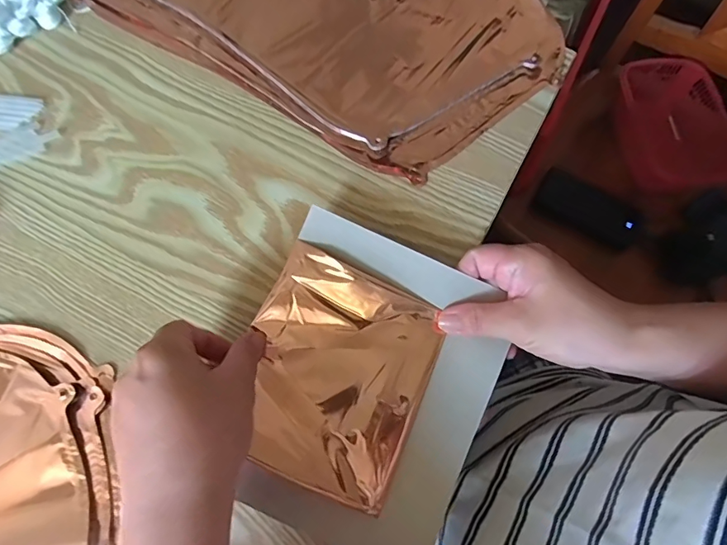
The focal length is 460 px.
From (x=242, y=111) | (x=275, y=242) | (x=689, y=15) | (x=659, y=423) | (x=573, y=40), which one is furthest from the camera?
(x=689, y=15)

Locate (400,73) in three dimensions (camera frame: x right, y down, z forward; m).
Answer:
(0.031, -0.166, 0.388)

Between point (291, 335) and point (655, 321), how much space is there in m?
0.230

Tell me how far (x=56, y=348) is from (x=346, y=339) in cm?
19.9

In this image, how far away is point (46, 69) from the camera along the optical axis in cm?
39.2

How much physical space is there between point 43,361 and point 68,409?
4.1 cm

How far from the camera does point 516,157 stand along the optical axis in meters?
0.373

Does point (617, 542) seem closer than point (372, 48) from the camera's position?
Yes

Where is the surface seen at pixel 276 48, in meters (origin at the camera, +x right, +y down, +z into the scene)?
(-0.074, -0.190, 0.394)

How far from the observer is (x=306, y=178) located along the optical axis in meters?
0.362

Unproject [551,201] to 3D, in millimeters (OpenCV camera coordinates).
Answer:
(284, -108, 703)

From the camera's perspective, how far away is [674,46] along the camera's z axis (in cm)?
79.0

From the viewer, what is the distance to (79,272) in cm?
33.9

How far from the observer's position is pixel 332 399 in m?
0.307

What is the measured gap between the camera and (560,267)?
11.51 inches

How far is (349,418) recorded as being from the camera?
305 mm

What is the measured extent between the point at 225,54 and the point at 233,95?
0.132ft

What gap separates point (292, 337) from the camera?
313mm

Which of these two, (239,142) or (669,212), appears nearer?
(239,142)

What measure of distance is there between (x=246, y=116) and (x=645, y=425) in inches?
14.12

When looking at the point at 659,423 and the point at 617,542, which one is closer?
the point at 617,542

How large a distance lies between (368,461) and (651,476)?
6.12 inches

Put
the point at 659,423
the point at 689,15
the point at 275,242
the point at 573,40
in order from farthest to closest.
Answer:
1. the point at 689,15
2. the point at 573,40
3. the point at 275,242
4. the point at 659,423
